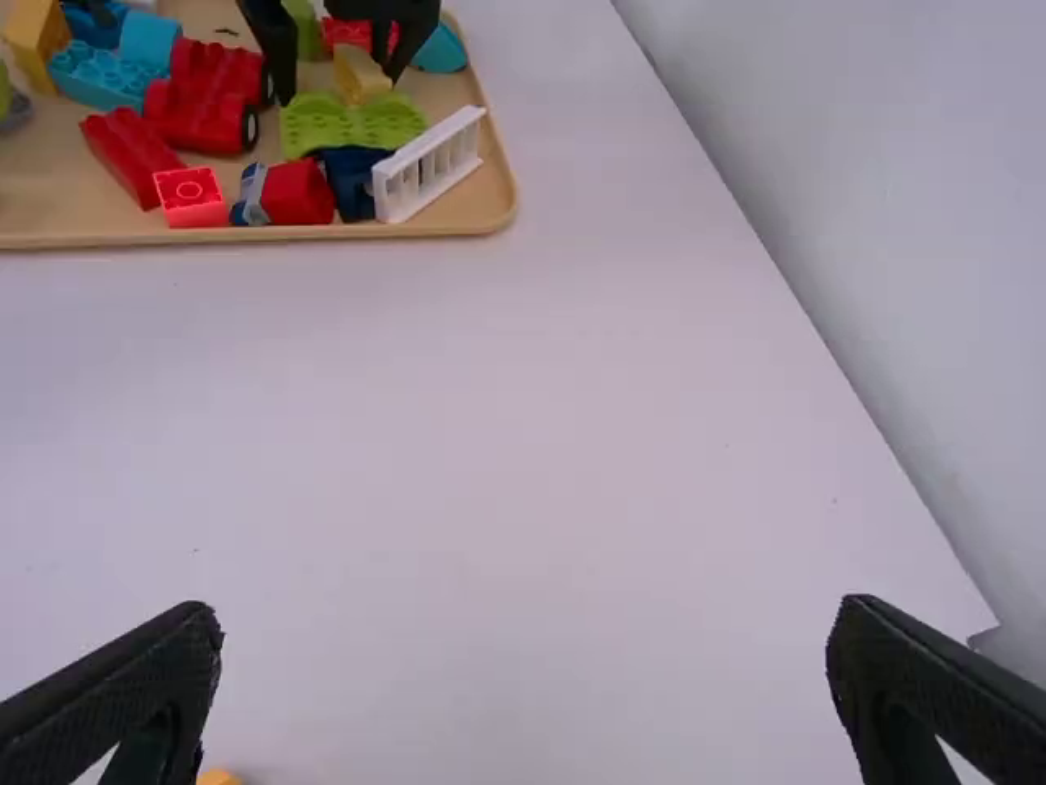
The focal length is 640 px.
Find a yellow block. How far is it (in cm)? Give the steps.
Location: (362, 80)
Opposite edges: (335, 81), (373, 62)
Apparent size = √((373 - 335)² + (81 - 62)²) = 42 px
Actual size ≈ 3.0 cm
Depth = focal length × actual size / apparent size = 640 × 3.0 / 42 = 45.7 cm
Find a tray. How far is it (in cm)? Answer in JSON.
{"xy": [59, 200], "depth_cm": 36.4}
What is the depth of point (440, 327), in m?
0.374
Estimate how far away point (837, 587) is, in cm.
33.7
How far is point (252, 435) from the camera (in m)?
0.316
